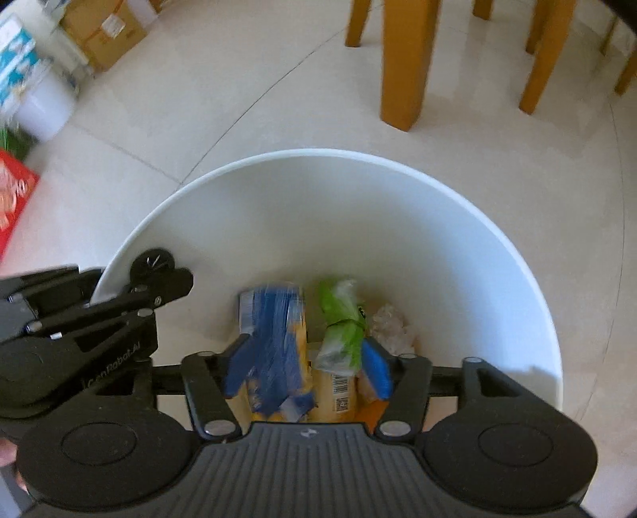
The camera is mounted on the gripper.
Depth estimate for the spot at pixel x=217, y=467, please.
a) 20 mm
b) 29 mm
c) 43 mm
c) 43 mm
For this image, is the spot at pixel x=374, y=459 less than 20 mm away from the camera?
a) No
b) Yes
a) No
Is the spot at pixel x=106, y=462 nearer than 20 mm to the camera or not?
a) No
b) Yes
a) No
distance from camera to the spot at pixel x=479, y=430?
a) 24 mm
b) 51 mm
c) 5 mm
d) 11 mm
b) 51 mm
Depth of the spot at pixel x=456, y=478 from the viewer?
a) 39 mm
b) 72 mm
a) 39 mm
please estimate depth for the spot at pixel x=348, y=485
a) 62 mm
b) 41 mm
b) 41 mm
